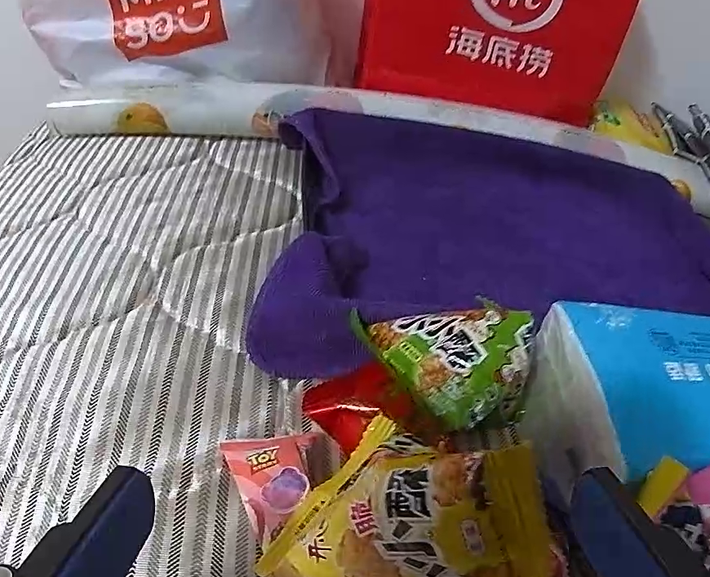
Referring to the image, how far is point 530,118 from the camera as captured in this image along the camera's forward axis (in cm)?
39.8

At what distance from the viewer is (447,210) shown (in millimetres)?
334

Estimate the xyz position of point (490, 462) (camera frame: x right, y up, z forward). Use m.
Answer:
(0.028, -0.036, 0.097)

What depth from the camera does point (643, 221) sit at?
37.9 centimetres

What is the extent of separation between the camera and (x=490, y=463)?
0.097 meters

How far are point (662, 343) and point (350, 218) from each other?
0.194 meters

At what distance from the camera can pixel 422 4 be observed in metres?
0.370

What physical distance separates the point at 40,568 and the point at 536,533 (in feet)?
0.338

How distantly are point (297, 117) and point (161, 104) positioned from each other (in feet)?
0.361

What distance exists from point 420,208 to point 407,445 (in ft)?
0.660

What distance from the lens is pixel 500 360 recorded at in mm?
172

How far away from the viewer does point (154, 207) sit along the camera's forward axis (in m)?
0.302

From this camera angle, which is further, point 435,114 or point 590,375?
point 435,114

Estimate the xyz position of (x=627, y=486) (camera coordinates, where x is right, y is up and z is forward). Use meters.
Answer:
(0.094, -0.066, 0.143)

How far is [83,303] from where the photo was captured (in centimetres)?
23.6

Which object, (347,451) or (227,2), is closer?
(347,451)

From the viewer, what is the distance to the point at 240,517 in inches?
6.67

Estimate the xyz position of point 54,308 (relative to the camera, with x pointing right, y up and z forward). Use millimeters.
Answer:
(-157, -7, 229)

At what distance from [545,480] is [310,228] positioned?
0.563ft

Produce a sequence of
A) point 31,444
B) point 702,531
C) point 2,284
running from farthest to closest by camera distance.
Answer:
1. point 2,284
2. point 31,444
3. point 702,531

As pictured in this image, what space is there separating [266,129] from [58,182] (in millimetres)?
161

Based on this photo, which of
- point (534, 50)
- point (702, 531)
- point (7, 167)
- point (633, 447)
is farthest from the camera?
point (534, 50)

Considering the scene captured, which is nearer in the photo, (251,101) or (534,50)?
(251,101)
